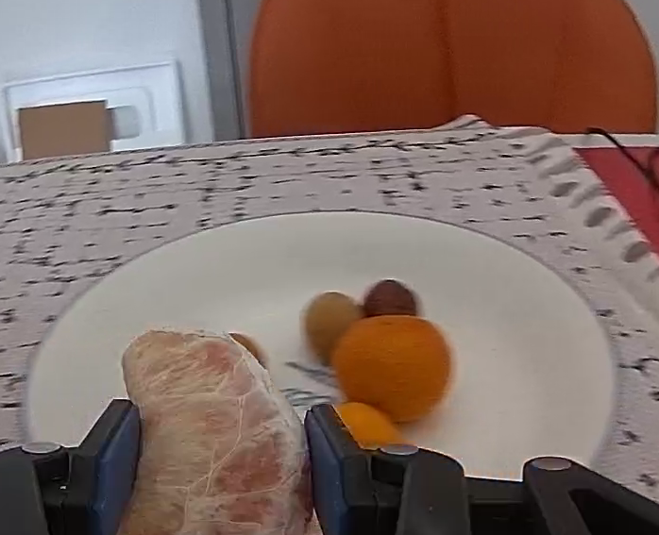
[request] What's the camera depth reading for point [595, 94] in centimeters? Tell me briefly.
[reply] About 74.7 centimetres.
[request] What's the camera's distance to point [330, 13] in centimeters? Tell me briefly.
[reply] The depth is 71.7 centimetres.
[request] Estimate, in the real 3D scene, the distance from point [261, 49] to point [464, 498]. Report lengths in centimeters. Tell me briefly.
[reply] Approximately 66.0 centimetres.
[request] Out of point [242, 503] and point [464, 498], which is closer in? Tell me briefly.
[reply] That would be point [464, 498].
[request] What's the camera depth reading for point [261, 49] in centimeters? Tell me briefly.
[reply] Depth: 69.0 centimetres.
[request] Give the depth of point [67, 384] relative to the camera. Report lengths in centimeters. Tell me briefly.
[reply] Depth: 23.6 centimetres.
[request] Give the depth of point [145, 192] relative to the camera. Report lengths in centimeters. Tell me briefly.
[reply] Roughly 44.5 centimetres.
